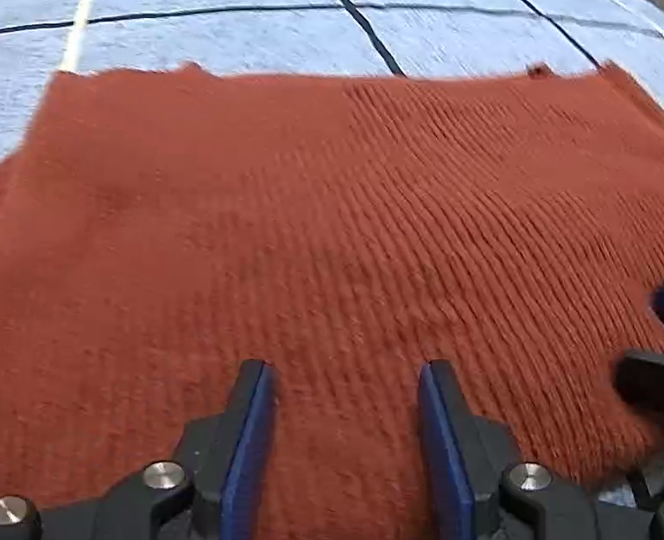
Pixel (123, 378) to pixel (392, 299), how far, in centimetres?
~7.4cm

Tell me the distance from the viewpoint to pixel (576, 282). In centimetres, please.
The depth is 15.7cm.

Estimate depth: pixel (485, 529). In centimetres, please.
That's 7.3cm.

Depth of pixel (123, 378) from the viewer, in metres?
About 0.120m.

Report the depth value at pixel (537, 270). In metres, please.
About 0.159m.

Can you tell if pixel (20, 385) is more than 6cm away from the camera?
yes

